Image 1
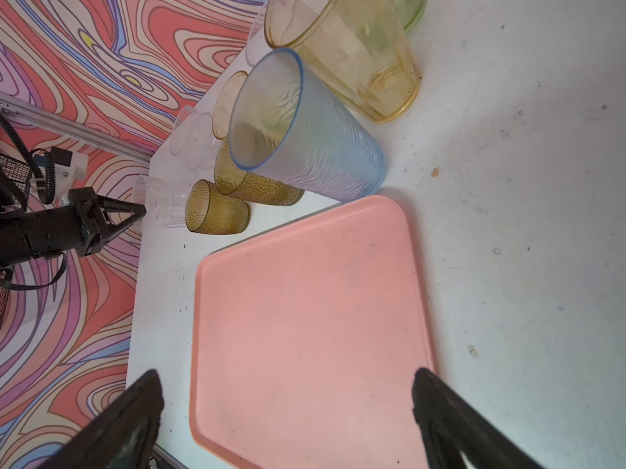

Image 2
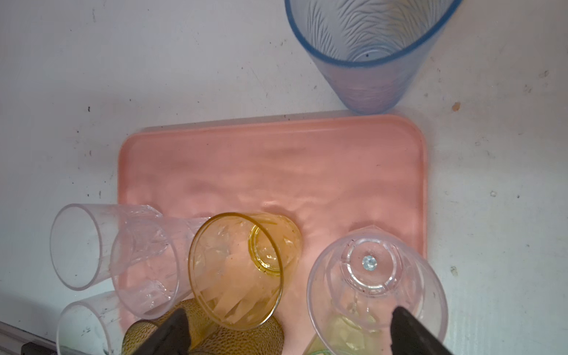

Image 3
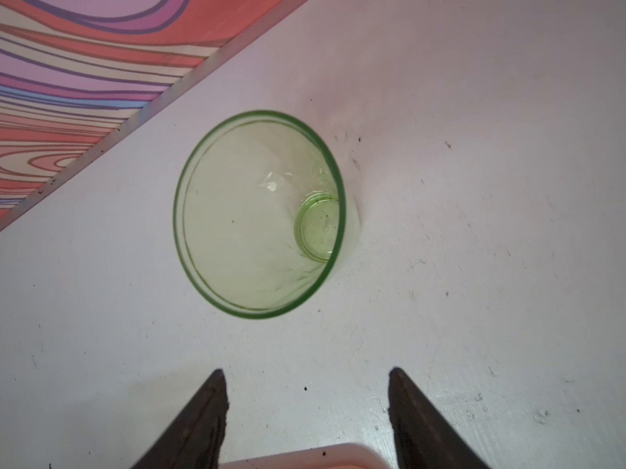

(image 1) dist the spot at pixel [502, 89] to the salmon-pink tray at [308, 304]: 25.5 centimeters.
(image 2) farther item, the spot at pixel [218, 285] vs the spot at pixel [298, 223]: The spot at pixel [298, 223].
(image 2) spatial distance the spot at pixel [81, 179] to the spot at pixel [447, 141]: 50.6 centimeters.
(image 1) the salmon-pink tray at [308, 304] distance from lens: 30.8 centimeters.
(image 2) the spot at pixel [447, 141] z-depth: 22.2 centimeters.
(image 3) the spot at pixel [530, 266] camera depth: 20.1 centimeters.
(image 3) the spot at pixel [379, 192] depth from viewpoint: 23.6 centimeters.
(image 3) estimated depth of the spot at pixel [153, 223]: 31.7 centimeters.
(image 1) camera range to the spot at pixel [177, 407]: 45.6 centimeters.
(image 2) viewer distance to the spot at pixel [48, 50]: 43.3 centimeters.
